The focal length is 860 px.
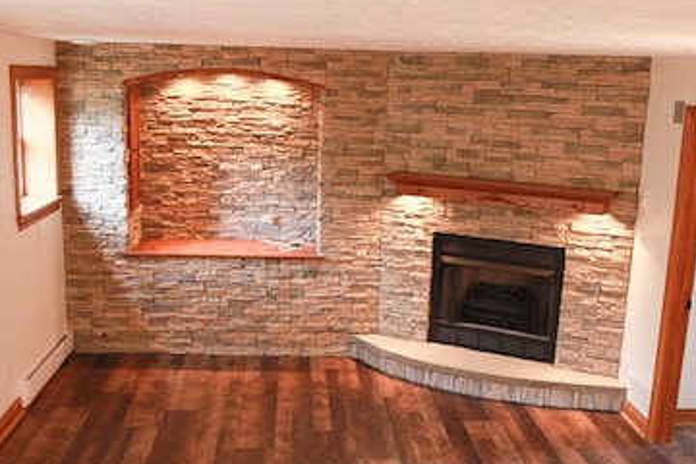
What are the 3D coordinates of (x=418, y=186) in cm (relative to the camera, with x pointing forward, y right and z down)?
(614, 50, -32)

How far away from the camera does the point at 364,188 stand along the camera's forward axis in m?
6.44

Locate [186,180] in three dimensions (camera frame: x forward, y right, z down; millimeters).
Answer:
(6965, -1295, -407)

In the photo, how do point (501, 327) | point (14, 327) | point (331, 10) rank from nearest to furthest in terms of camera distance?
point (331, 10) < point (14, 327) < point (501, 327)

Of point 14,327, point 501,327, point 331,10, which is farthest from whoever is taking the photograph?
point 501,327

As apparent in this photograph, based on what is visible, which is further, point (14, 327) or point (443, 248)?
point (443, 248)

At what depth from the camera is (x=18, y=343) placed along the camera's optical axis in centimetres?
531

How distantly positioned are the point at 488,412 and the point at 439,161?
1.79m

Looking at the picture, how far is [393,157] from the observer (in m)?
6.29

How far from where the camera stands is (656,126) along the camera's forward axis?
543 cm

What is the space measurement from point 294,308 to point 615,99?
109 inches

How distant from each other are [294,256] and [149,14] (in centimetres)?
398

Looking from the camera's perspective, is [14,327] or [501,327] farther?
[501,327]

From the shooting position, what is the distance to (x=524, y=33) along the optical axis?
2.89 meters

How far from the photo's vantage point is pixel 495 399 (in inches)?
231

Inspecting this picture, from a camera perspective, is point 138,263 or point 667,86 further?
point 138,263

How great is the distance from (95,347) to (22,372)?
4.00ft

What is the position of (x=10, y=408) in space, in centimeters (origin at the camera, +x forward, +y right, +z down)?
(511, -202, 106)

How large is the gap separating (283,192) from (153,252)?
1.16 metres

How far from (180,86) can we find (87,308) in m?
1.85

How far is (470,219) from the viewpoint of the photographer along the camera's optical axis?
6.14 metres

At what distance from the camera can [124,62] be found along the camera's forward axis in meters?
6.26

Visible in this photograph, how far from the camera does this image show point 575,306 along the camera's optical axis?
5911 mm
